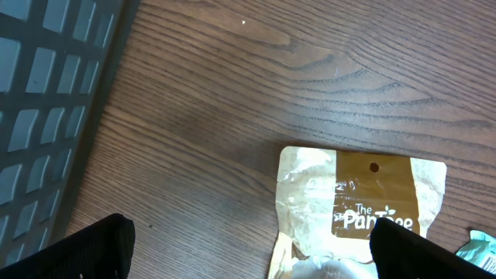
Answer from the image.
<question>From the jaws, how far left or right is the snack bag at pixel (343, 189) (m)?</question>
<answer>0.072 m right, more or less.</answer>
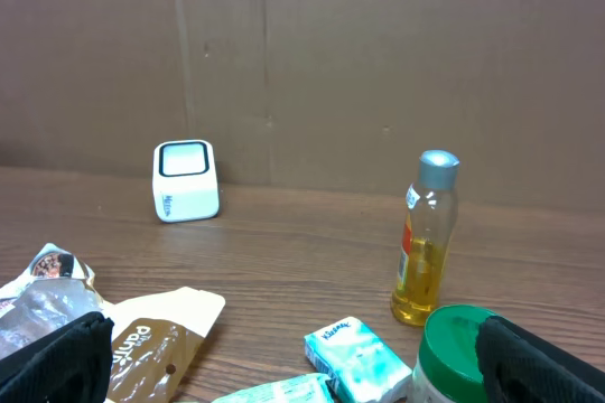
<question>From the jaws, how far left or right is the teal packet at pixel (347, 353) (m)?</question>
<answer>0.033 m right, more or less.</answer>
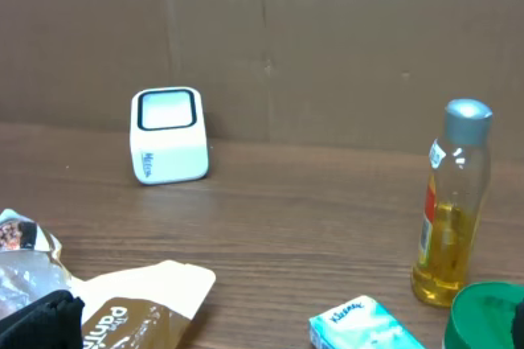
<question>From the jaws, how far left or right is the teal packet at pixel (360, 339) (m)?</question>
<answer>0.033 m right, more or less.</answer>
